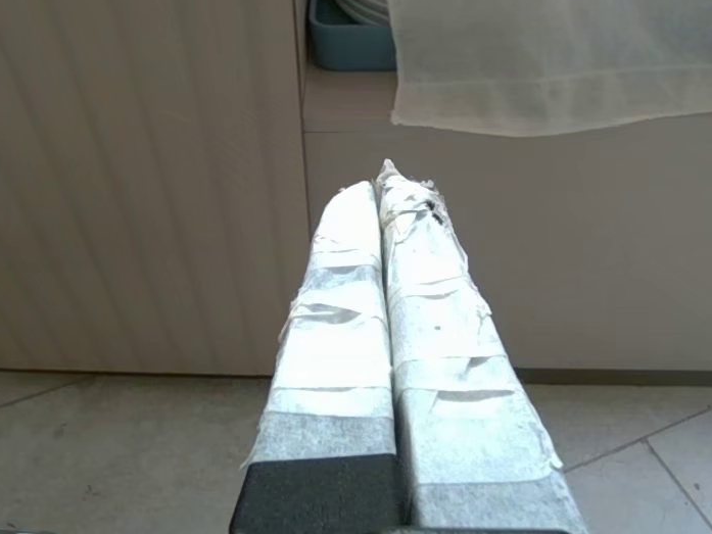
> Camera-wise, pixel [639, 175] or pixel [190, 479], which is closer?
pixel [639, 175]
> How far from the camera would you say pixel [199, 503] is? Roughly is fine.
28 in
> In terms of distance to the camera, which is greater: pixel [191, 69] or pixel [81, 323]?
pixel [81, 323]
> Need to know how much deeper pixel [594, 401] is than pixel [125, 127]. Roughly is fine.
12 in
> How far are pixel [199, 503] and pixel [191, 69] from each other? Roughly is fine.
19 in
